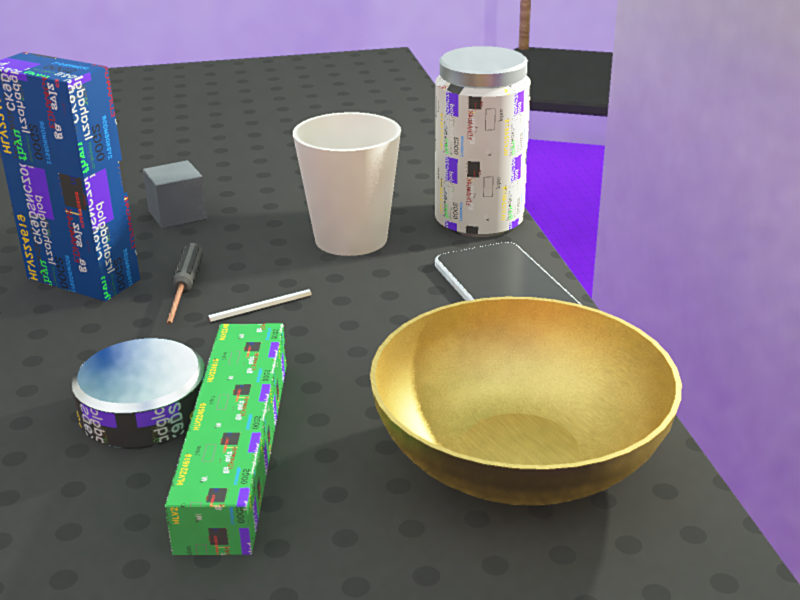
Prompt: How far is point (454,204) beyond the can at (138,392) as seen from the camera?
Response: 252 mm

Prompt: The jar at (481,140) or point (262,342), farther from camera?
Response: the jar at (481,140)

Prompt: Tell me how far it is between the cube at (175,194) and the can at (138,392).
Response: 320 mm

